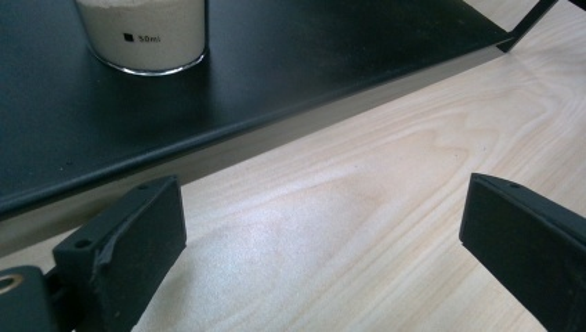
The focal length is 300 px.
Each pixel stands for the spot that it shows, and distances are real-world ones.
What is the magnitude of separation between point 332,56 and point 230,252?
0.14 metres

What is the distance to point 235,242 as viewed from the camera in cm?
12.2

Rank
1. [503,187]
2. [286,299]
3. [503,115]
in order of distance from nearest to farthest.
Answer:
[503,187] < [286,299] < [503,115]

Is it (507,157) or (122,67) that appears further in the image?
(507,157)

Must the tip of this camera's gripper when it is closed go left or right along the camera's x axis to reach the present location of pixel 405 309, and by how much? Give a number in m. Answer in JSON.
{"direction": "right", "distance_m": 0.037}

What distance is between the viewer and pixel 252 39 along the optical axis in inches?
7.19

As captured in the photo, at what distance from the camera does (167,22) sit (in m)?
0.13

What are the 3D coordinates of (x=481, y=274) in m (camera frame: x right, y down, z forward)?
(0.089, 0.051, 0.141)

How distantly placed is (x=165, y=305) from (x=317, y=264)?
0.194 feet

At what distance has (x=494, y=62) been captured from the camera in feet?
0.88

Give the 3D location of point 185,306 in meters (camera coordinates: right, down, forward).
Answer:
(-0.038, 0.050, 0.106)

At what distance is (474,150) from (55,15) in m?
0.25

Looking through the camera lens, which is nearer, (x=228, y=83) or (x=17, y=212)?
(x=17, y=212)

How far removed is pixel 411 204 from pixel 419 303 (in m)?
0.05

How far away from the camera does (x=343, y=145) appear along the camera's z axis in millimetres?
166

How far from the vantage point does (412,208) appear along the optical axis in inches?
6.03

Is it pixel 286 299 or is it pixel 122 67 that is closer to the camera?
pixel 286 299

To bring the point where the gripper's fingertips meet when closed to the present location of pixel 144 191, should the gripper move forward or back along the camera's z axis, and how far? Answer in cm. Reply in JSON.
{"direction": "back", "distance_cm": 3.6}

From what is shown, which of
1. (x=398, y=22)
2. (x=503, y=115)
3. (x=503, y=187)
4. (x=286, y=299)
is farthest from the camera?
(x=398, y=22)

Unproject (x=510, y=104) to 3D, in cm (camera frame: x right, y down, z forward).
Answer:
(17.0, -4.8, 23.3)

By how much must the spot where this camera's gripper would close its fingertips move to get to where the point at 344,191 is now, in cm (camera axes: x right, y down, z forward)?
(1.6, 0.5, 3.5)

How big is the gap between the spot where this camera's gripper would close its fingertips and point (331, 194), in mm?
34

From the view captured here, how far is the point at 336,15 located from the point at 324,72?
7.3 centimetres

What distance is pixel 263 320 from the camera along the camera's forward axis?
109 millimetres

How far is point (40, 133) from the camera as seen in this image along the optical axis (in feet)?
0.38

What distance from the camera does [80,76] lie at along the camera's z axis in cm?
13.7

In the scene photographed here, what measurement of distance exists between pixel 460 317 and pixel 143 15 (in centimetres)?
18.2
